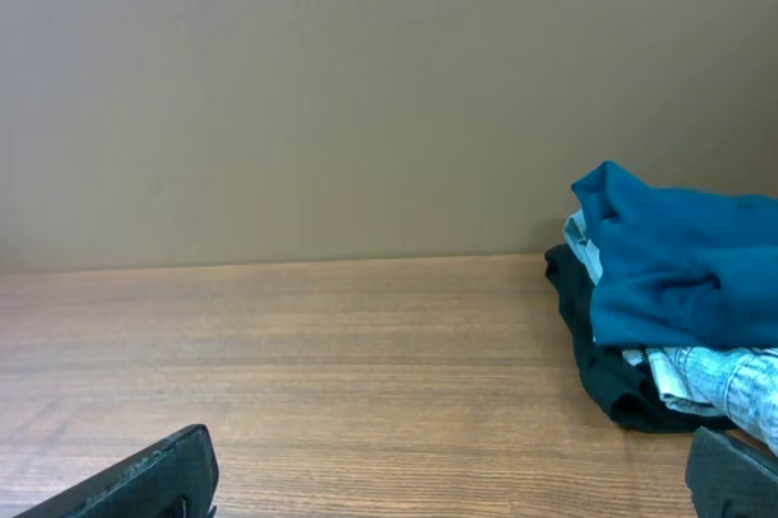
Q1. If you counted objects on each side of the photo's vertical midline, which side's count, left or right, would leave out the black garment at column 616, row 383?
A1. Left.

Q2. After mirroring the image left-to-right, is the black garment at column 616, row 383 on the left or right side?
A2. Left.

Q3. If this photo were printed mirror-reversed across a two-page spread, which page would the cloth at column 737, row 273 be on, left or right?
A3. Left.

